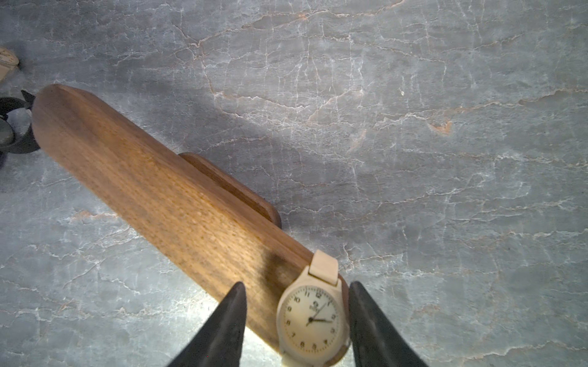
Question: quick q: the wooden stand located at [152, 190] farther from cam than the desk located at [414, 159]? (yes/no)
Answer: no

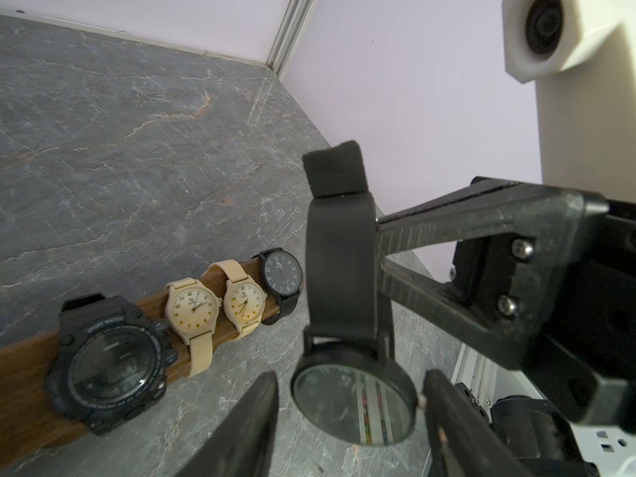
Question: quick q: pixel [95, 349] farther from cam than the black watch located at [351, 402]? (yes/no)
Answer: yes

